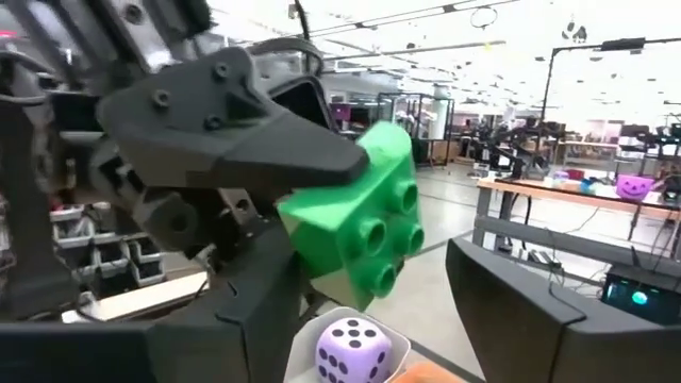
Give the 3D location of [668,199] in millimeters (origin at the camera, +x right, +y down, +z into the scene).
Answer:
(2060, 40, 2139)

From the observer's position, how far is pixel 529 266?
8.009ft

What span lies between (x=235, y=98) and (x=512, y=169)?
2.95m

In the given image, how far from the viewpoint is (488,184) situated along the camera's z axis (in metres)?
2.52

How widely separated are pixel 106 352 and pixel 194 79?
104mm

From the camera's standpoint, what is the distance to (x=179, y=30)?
5.35 inches

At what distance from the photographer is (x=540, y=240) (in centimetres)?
237.8

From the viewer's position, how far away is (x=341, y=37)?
5243 millimetres

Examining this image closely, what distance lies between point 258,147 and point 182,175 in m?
0.03

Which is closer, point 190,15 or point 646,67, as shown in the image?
point 190,15

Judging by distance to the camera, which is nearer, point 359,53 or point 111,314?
point 111,314

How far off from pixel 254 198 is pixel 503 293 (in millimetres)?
118

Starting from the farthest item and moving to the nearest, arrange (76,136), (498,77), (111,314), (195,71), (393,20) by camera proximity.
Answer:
(498,77)
(393,20)
(111,314)
(76,136)
(195,71)

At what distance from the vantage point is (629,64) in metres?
3.63

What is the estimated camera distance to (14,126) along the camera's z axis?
0.39 metres

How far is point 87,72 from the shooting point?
0.12 metres

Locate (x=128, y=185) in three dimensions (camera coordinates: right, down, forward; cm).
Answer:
(-10.0, -0.4, 15.9)
